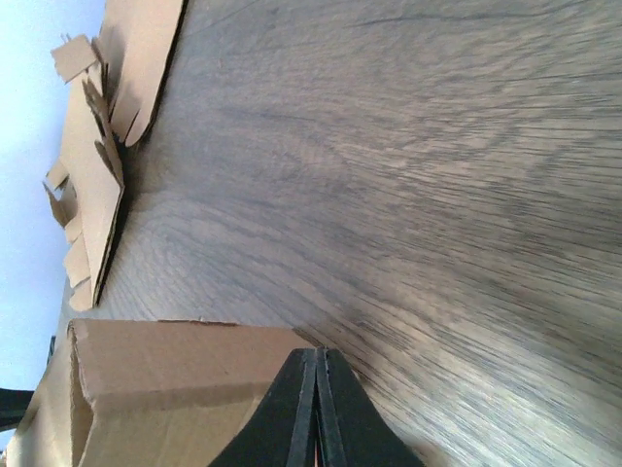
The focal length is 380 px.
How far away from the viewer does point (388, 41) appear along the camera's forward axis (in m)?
0.156

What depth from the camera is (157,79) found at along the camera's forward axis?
36.8 cm

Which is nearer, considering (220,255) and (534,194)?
(534,194)

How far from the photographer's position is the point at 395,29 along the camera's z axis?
154 mm

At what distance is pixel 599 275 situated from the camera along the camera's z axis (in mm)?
94

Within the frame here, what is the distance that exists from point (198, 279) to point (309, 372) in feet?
0.648

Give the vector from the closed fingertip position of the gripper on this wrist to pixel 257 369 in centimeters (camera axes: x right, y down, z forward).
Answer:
(-1.9, 1.1, 3.1)

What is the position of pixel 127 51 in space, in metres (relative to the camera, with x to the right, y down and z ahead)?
(-0.222, -0.223, 0.459)

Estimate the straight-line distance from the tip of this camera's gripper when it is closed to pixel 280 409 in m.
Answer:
0.032

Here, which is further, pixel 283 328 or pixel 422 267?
pixel 283 328

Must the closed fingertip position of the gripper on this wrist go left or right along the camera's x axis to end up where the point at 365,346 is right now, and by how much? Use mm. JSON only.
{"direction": "right", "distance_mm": 20}

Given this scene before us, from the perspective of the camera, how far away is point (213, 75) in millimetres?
284

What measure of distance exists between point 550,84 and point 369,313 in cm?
9.5

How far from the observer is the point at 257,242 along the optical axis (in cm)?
21.3

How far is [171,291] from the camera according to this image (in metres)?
0.297

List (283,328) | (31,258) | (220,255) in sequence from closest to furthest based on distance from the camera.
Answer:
(283,328) < (220,255) < (31,258)

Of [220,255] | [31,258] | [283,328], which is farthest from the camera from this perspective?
[31,258]

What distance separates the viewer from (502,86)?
0.386 ft

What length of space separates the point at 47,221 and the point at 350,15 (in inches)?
27.02

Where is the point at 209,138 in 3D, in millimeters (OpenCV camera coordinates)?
(-73, -69, 276)

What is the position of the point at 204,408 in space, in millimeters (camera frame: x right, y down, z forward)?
(-29, 48, 103)

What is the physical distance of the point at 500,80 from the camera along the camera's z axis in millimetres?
119

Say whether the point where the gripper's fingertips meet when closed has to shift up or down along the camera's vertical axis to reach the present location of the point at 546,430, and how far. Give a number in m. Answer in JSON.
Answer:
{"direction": "down", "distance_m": 0.017}

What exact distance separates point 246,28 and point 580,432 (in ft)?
0.882

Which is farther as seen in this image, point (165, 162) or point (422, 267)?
point (165, 162)

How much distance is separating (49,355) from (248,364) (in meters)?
0.769
